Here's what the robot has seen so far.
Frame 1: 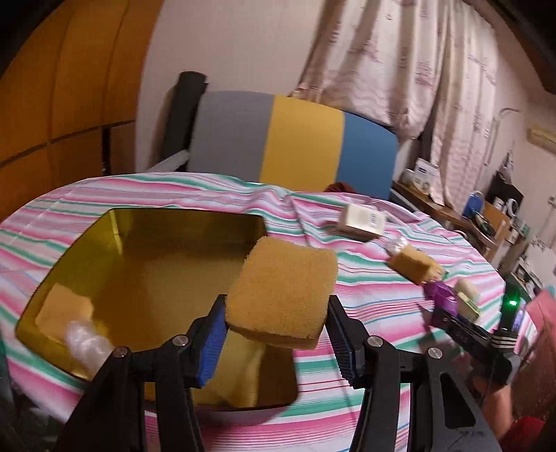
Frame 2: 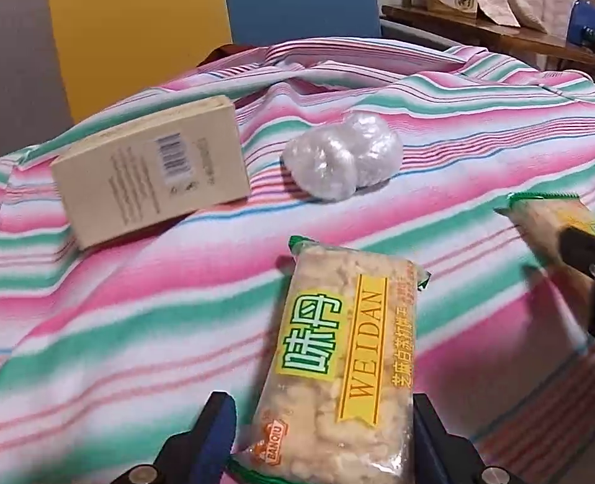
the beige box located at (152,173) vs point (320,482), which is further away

the beige box located at (152,173)

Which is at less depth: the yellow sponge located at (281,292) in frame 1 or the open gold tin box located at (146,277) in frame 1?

the yellow sponge

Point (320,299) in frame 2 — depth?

approx. 0.127 m

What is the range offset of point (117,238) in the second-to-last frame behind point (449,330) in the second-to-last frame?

approx. 0.106 m

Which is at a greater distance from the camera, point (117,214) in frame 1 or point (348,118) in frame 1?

point (348,118) in frame 1

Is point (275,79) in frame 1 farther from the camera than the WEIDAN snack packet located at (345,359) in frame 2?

yes

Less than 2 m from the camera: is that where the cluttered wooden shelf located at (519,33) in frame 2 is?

yes

